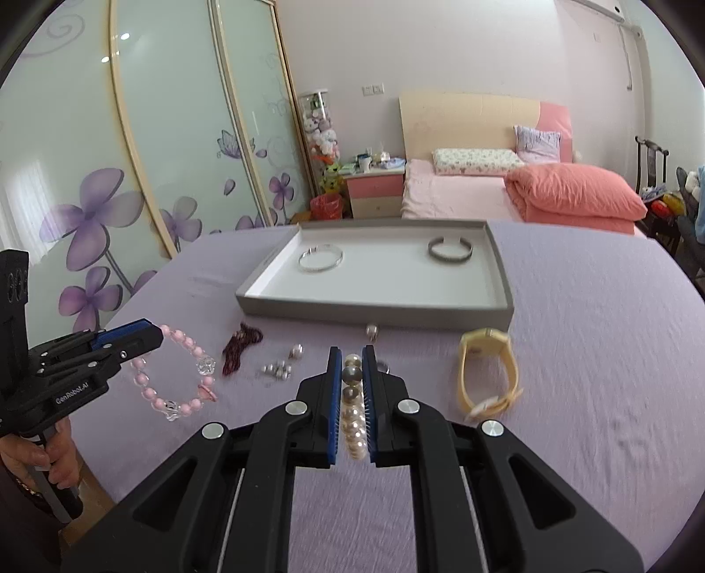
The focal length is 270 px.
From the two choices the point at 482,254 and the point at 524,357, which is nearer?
the point at 524,357

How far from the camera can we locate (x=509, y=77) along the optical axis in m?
1.408

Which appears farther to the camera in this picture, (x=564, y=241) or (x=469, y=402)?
(x=564, y=241)

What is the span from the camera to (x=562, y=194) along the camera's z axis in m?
0.839

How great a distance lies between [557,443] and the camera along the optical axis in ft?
0.472

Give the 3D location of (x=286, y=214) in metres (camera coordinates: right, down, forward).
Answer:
(-0.502, -0.548, 1.995)

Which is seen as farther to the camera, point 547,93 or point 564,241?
point 547,93

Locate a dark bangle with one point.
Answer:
(450,250)

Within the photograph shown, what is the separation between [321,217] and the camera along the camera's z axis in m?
2.072

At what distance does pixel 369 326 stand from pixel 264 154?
1779 mm

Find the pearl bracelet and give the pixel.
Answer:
(354, 414)

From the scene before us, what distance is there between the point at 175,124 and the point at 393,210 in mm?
1635

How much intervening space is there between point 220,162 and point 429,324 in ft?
4.961

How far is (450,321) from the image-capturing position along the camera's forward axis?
257mm

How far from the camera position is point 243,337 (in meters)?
0.309

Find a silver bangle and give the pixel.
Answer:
(320, 258)

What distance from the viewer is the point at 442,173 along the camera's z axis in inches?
64.61

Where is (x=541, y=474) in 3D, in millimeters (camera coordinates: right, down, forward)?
(47, 47, 43)

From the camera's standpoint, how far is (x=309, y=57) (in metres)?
1.679

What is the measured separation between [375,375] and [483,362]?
18.1 centimetres
